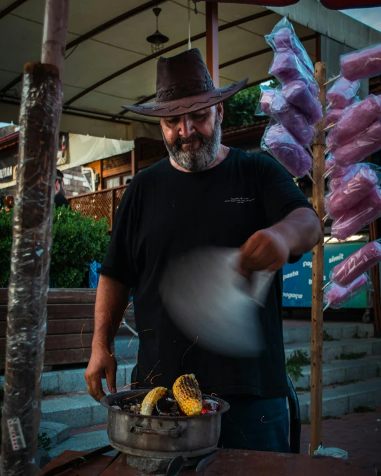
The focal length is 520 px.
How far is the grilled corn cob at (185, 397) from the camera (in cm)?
165.6
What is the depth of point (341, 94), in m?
4.758
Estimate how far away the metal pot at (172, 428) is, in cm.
152.1
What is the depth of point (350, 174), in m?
4.473
